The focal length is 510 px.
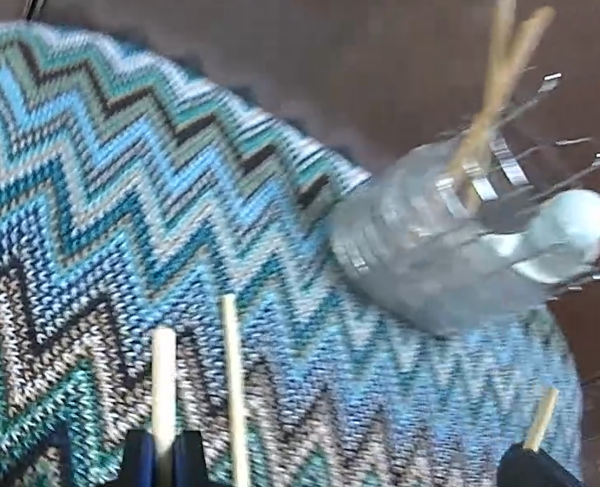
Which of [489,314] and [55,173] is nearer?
[55,173]

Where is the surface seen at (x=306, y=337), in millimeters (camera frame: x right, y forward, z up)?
(4, 274, -51)

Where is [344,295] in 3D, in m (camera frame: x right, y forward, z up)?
(0.028, 0.311, -0.031)

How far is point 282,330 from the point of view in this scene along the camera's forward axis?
10.41 inches

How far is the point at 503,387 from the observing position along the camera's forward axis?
15.16 inches

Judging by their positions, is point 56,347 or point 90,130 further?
point 90,130

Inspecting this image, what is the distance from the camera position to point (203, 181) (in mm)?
283

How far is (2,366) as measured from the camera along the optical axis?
0.163m

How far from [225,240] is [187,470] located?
0.182 metres

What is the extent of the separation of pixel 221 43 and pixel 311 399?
0.770ft

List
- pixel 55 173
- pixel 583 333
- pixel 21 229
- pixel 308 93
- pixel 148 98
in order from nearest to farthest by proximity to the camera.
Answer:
pixel 21 229, pixel 55 173, pixel 148 98, pixel 308 93, pixel 583 333

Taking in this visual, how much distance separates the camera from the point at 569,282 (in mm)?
294

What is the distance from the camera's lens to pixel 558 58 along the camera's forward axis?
31.5 centimetres

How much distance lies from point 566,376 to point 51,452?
50.1 centimetres

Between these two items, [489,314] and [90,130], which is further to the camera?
[489,314]

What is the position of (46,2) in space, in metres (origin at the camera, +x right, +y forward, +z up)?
(-0.159, 0.287, 0.172)

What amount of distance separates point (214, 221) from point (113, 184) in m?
0.059

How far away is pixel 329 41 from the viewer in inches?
12.75

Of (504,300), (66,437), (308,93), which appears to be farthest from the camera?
(308,93)

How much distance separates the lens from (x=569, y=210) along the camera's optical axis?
26.4 cm

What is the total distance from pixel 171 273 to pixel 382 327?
5.80 inches

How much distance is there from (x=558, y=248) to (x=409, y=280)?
0.096 meters

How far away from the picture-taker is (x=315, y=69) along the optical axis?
342mm
